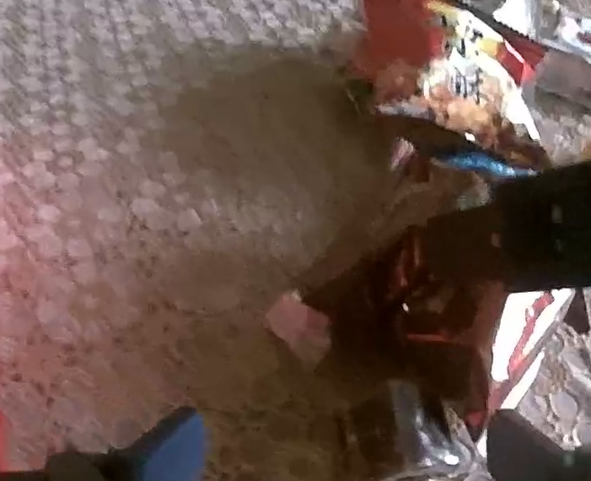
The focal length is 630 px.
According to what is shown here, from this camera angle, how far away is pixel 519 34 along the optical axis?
0.309m

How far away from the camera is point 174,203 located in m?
0.272

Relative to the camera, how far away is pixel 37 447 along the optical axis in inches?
7.38

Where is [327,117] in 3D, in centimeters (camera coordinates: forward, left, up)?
(32.5, -1.6, 6.4)

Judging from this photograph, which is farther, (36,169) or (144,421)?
(36,169)

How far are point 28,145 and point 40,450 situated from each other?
0.170 meters

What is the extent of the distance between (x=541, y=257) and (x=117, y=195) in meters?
0.213

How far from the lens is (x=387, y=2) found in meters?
0.297

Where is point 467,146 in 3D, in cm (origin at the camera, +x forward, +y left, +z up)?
(26.3, -7.4, 4.1)

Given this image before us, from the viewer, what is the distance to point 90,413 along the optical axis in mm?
198

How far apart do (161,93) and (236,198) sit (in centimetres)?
9.8

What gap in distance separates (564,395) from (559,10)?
0.368m

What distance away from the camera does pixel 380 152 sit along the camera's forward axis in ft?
1.002

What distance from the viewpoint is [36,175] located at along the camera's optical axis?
0.283m

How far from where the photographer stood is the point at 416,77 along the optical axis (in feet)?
0.847

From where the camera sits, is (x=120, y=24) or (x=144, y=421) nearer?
(x=144, y=421)

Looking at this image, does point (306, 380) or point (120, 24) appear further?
point (120, 24)

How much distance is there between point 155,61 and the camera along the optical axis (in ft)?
1.182

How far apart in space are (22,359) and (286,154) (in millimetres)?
154

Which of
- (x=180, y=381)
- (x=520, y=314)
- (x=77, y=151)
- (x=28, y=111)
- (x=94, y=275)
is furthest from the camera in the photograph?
(x=28, y=111)

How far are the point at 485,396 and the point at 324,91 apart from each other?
0.215m

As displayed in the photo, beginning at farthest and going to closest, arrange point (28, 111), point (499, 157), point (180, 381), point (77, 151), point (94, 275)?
point (28, 111) > point (77, 151) > point (499, 157) > point (94, 275) > point (180, 381)

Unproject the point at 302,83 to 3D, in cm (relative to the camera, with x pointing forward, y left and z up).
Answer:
(34.8, -0.3, 8.9)
